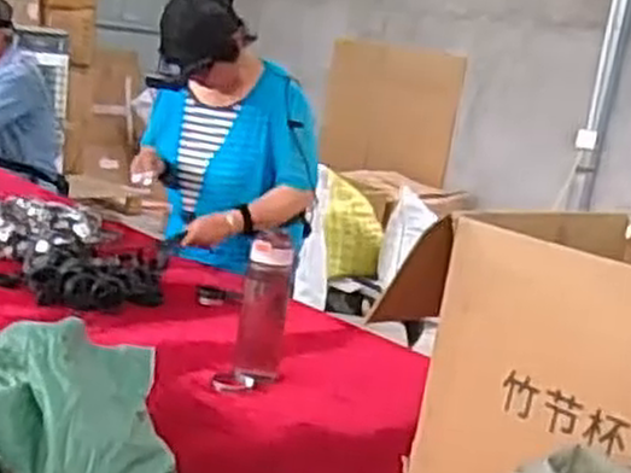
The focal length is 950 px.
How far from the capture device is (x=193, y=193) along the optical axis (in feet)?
7.920

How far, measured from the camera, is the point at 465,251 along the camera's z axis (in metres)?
1.209

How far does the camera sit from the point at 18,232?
2.251 meters

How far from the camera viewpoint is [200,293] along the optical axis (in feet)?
6.848

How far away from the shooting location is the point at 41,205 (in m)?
2.417

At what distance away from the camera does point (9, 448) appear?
1.022 meters

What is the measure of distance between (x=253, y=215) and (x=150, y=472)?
1260 millimetres

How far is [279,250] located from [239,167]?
77.6cm

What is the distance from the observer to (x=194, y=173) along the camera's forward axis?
241.8 centimetres

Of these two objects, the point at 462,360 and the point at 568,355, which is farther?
the point at 462,360

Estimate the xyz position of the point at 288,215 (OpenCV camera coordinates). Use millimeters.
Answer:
(-68, -51, 2369)

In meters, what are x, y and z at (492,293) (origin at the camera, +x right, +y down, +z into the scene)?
(0.214, 0.071, 1.164)

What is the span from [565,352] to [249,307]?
2.018 feet

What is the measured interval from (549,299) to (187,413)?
0.598 m

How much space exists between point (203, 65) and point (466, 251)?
1.192 m

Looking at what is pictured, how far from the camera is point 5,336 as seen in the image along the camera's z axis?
1142 millimetres

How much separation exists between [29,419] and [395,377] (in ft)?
2.482

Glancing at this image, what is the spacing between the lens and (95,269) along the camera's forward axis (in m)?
1.955

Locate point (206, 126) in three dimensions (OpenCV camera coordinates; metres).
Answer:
(-0.281, -0.281, 2.453)
